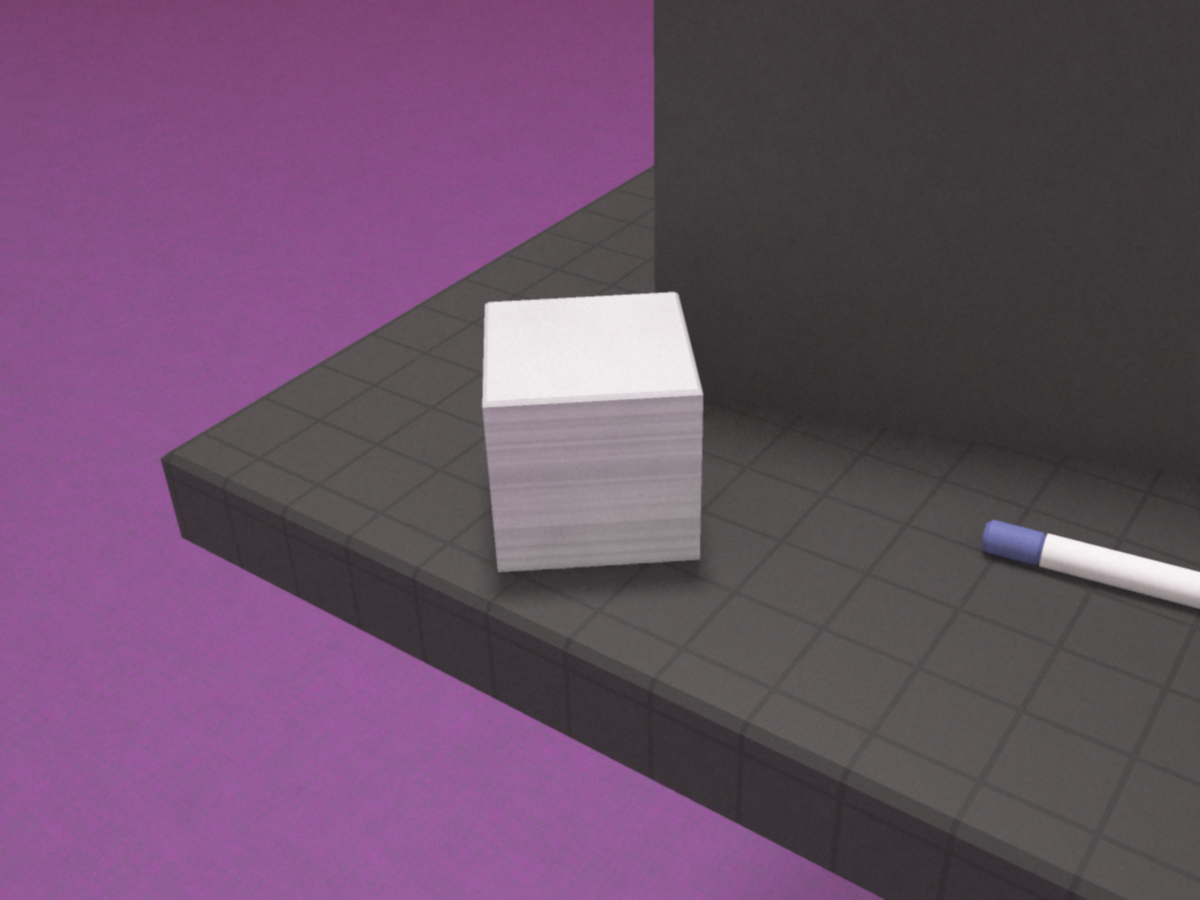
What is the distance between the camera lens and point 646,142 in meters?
2.51

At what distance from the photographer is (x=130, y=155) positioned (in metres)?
2.53

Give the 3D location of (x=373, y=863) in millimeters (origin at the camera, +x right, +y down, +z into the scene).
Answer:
(-197, 359, 1105)

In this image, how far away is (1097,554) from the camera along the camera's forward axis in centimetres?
27.4

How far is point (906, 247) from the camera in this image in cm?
30.2

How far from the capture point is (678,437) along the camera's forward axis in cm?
26.8

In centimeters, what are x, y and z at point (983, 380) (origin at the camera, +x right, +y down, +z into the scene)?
(9.5, -1.7, 31.4)

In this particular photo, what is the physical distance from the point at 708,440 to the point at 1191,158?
128mm

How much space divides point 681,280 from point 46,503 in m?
1.42

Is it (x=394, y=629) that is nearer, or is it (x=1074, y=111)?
(x=1074, y=111)

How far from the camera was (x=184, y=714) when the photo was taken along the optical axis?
1.26 m

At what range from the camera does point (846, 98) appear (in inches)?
11.31

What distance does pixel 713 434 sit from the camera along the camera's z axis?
33.0 centimetres

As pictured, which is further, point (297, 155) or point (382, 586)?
point (297, 155)

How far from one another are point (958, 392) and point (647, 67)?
2.72 m

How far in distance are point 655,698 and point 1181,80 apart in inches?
6.57

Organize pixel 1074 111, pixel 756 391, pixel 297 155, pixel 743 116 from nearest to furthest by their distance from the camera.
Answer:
pixel 1074 111 → pixel 743 116 → pixel 756 391 → pixel 297 155
